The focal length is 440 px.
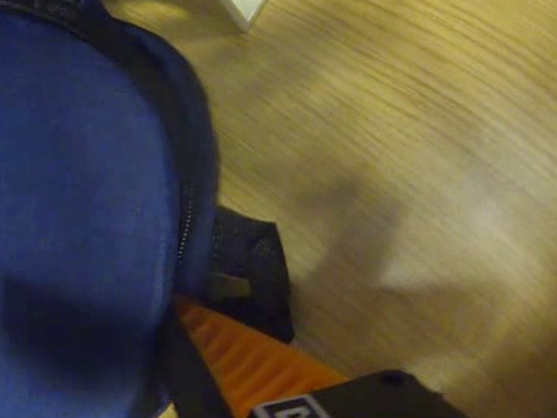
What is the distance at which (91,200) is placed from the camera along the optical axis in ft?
0.517

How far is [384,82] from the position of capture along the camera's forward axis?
0.192m

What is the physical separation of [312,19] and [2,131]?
16.1 centimetres

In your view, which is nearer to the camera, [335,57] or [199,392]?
[199,392]

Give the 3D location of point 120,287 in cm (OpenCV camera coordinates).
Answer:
(-5.6, 3.5, 15.4)

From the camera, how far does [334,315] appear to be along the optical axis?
0.641 feet

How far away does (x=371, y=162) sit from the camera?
194 millimetres

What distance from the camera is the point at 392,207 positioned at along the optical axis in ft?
0.631

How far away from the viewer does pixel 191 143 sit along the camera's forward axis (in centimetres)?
18.0

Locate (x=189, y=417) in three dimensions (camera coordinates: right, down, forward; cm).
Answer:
(-1.6, 6.8, 11.3)

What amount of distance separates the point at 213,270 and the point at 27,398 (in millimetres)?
102

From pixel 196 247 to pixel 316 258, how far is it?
55mm

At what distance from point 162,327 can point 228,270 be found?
4.8 cm

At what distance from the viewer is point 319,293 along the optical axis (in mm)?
197

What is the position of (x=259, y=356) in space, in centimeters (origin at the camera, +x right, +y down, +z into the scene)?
(-0.1, 4.8, 12.3)

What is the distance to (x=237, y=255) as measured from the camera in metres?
0.192

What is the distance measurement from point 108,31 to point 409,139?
145mm

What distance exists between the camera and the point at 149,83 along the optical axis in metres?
0.166

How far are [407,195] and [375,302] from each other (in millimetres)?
52

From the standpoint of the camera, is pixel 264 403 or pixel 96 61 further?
pixel 96 61

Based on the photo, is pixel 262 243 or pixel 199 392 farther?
pixel 262 243
